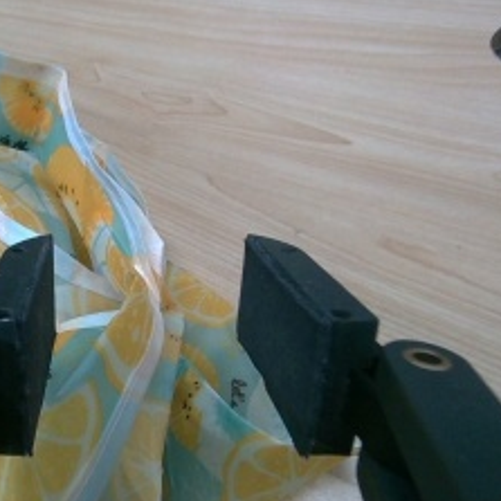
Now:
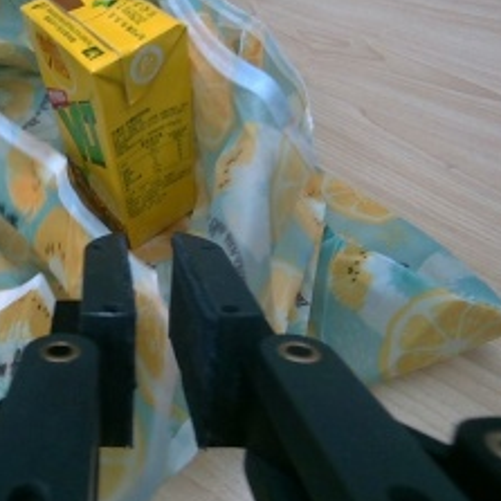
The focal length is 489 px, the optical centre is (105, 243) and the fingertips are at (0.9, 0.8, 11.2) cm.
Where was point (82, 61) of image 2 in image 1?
out of view
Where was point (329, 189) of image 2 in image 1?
[175, 287]
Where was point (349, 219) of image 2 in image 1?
[194, 323]
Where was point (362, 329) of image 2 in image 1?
[203, 472]
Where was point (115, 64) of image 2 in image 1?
out of view
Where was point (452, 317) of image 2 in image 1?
[280, 461]
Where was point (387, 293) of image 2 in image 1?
[216, 434]
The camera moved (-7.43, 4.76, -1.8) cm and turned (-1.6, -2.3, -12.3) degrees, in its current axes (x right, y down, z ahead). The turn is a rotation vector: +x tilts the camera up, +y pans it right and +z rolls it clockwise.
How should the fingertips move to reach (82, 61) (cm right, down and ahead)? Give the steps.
In image 1: out of view, so can't triangulate
Estimated depth ≈ 17.0 cm
Right of the camera = (x − centre x) × depth / focal length = (82 − 105) × 17.0 / 489 = -0.8 cm
Down from the camera = (y − centre y) × depth / focal length = (61 − 243) × 17.0 / 489 = -6.3 cm
Offset = (right, down, depth) − fingertips = (-0.8, -6.3, 17.0) − (0.9, 0.8, 11.2) = (-1.7, -7.1, 5.8) cm
Between the fingers? no
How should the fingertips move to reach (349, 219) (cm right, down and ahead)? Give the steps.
In image 1: (194, 323)
Lens distortion: small
Corrected for the turn = (194, 323) rotated by (1.6, 2.3, 12.3) degrees = (196, 329)
Parallax in x = 196 − 349 = -153 px
Pixels from centre = 196 − 105 = 91 px
Depth = (focal length × move right − pixels from centre × move ahead) / parallax = (489 × (-7.43) − 91 × (-1.8)) / (-153) = (-3633.27 − (-163.8)) / (-153) = -3469.47 / (-153) = 22.7 cm
Right of the camera = (x − centre x) × depth / focal length = (349 − 105) × 22.7 / 489 = 11.3 cm
Down from the camera = (y − centre y) × depth / focal length = (219 − 243) × 22.7 / 489 = -1.1 cm
Offset = (right, down, depth) − fingertips = (11.3, -1.1, 22.7) − (0.9, 0.8, 11.2) = (10.4, -1.9, 11.5) cm
Between the fingers? no
